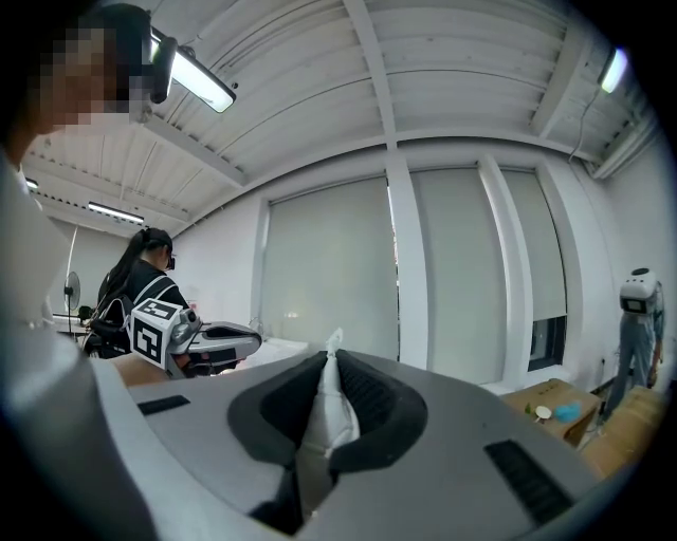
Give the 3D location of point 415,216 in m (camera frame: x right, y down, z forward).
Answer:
(0.634, -0.449, 1.175)

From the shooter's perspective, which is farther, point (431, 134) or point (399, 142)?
point (399, 142)

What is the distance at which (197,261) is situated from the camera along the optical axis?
7.114ft

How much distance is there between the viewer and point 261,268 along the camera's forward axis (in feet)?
5.831

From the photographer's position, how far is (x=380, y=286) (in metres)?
1.322

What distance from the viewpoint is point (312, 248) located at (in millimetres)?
1592

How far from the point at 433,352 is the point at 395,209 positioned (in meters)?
1.227

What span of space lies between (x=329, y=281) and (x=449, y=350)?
1.204 meters

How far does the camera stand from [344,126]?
1.168m

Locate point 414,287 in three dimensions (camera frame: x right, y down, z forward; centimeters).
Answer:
(58.2, 12.6, 112.8)

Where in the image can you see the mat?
(329, 407)

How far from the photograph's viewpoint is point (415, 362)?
1.045m

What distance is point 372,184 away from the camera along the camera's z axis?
1.463m

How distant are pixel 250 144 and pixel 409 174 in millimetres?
1692

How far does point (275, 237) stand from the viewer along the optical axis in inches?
70.39

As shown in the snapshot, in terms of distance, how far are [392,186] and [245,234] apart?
172.6 centimetres

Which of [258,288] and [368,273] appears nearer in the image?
[368,273]

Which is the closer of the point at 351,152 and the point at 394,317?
the point at 394,317
